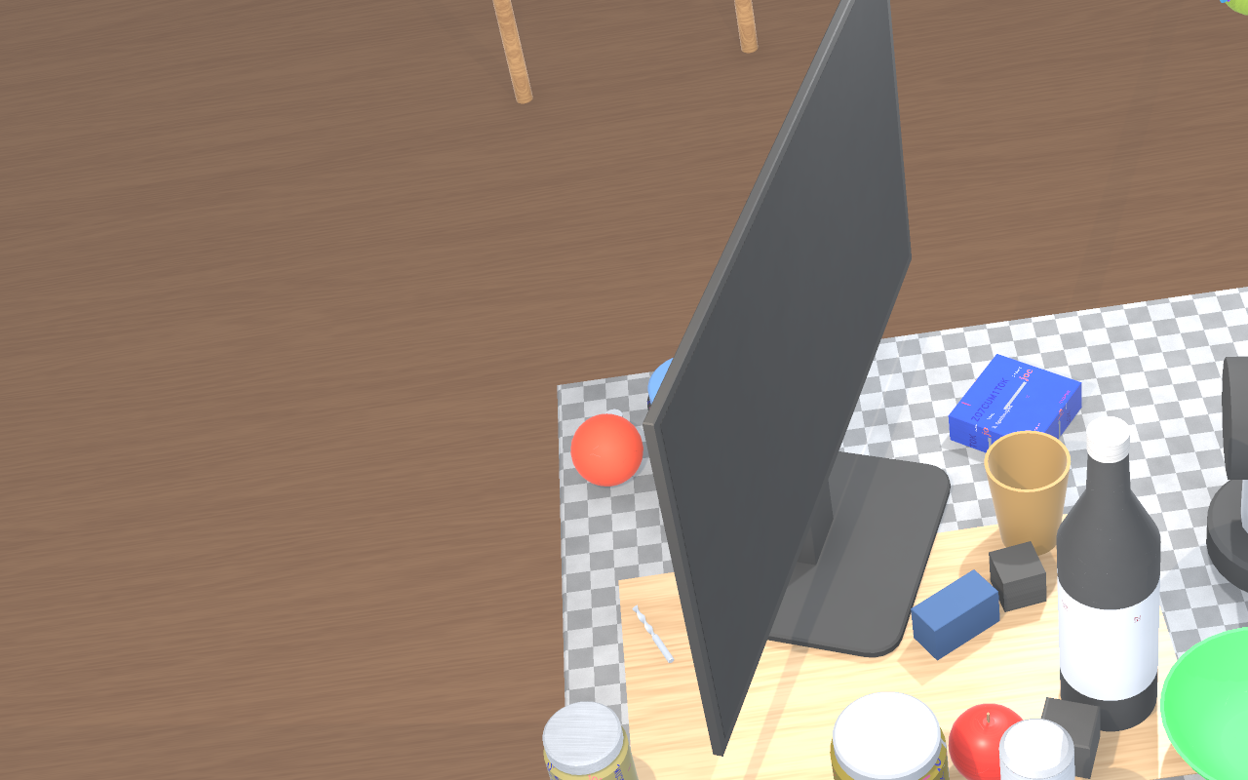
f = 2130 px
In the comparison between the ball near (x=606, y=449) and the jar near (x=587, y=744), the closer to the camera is the jar.
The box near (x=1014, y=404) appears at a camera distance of 1.9 meters.
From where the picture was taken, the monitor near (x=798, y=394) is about 1.7 meters away.
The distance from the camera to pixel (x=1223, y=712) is 1.7 meters.
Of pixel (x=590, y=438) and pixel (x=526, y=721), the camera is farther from pixel (x=526, y=721).
